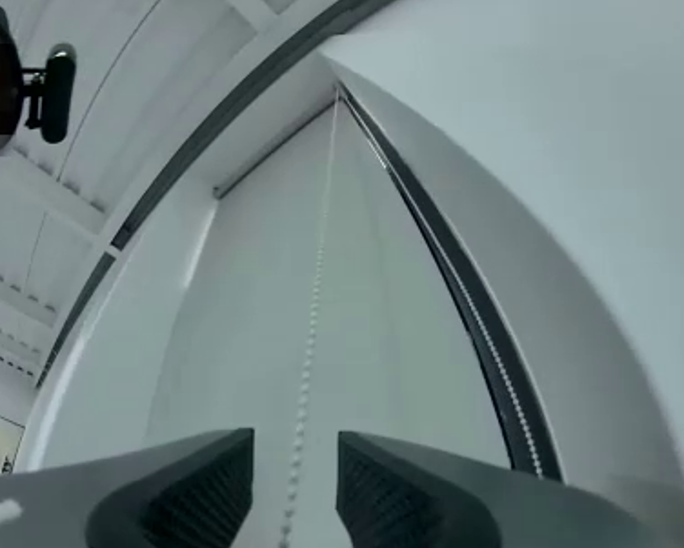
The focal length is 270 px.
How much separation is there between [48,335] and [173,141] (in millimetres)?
3050

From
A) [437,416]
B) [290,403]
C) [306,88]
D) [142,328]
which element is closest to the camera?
[437,416]

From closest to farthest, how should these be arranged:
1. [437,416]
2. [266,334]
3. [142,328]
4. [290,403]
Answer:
[437,416] → [290,403] → [266,334] → [142,328]

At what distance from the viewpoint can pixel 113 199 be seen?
1422 millimetres

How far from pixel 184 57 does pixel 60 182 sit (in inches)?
47.66

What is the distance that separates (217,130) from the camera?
3.826ft

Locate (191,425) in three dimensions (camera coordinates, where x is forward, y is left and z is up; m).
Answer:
(0.445, 0.292, -0.300)

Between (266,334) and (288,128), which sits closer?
(266,334)

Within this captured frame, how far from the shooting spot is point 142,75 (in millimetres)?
1003

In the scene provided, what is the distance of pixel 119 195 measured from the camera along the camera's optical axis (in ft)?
4.64

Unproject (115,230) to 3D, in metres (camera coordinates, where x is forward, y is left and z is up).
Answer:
(1.376, 1.395, 0.312)

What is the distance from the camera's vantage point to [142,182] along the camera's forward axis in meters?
1.22

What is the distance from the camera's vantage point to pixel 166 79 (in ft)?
3.44

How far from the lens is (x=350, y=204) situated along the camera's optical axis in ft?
1.86

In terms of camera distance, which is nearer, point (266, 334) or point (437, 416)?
point (437, 416)

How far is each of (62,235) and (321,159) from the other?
2154mm

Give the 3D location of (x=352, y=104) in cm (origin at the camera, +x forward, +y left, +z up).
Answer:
(91.1, -4.9, 59.4)

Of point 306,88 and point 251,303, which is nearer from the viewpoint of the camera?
point 251,303

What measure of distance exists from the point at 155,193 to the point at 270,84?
927 millimetres

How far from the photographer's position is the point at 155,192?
4.451ft

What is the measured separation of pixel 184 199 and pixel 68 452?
97.0cm

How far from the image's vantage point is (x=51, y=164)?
1.14 m

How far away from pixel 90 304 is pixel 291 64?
234.9cm
